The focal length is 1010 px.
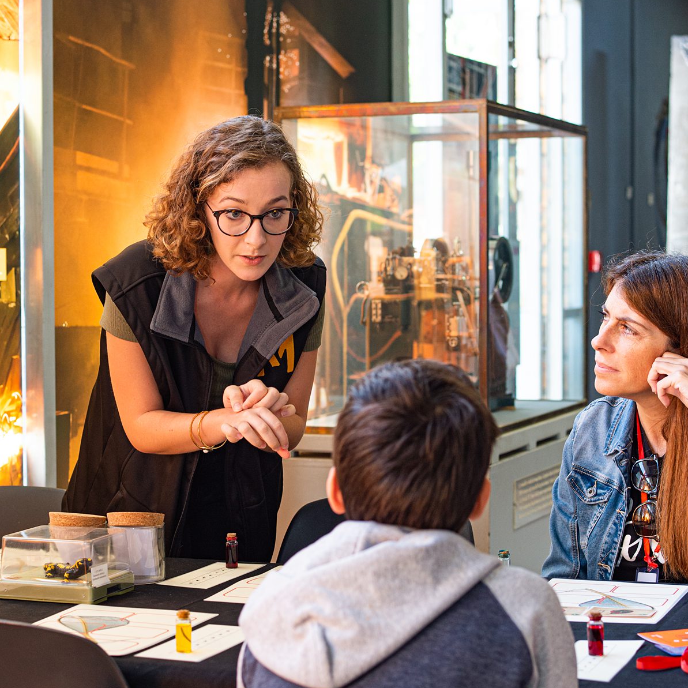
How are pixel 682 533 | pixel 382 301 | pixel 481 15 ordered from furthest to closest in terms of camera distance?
1. pixel 481 15
2. pixel 382 301
3. pixel 682 533

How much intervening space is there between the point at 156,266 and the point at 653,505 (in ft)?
3.95

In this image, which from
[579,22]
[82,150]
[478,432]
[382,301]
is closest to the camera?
[478,432]

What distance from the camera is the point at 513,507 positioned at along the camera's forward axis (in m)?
4.07

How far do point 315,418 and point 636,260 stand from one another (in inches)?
77.9

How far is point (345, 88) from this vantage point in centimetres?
503

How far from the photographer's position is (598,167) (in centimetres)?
718

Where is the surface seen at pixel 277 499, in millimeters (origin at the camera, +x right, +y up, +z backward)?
(-159, -370, -2396)

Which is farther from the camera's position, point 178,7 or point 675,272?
point 178,7

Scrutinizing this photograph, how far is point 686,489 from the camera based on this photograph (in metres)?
2.08

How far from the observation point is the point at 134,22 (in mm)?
3595

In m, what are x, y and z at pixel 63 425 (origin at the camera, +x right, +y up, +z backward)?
(-0.94, -0.27, -3.37)

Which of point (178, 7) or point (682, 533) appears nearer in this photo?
point (682, 533)

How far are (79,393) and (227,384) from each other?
132 centimetres

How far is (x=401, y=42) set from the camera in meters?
5.44

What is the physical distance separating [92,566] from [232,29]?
291 cm

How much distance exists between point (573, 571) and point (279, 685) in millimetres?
1204

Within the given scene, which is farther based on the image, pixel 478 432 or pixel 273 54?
pixel 273 54

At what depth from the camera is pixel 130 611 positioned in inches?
69.1

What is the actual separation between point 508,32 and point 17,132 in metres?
3.34

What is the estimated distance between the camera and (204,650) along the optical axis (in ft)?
4.99

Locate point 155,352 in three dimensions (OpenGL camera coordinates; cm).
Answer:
(-41, -2, -218)

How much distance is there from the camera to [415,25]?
5494mm
